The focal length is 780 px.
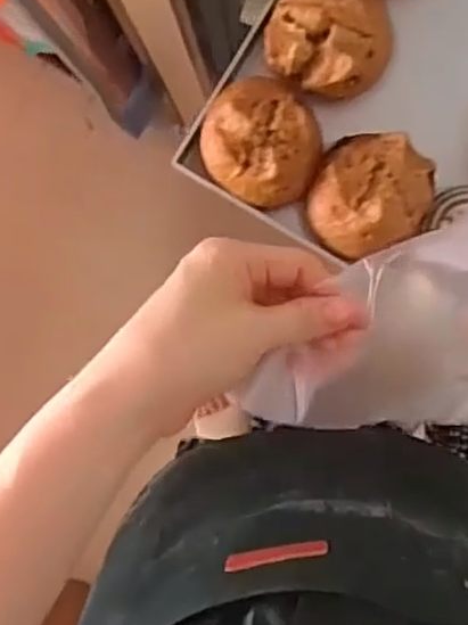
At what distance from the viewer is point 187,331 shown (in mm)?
343

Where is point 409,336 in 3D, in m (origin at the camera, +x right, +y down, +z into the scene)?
(0.091, 0.012, 0.395)

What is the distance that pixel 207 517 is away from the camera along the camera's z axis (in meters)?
0.609

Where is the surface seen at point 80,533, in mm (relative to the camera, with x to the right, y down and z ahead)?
(-67, 98, 361)

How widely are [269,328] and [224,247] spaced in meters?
0.043

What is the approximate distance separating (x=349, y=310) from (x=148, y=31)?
0.628 meters

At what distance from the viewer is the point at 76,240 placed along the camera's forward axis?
1.438 metres

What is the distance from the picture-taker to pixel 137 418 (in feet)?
1.119

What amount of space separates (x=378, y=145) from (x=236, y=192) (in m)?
0.106

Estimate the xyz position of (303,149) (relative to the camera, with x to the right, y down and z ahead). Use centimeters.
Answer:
(4.9, -11.2, 53.3)

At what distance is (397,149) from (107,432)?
0.990 feet

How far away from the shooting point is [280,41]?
53.5 cm

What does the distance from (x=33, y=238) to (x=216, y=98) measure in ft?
3.084

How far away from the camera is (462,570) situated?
49.5cm

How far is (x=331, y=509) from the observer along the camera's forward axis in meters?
0.576

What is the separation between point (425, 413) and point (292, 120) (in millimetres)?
218

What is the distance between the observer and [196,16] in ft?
2.549

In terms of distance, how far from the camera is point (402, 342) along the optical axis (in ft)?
1.308
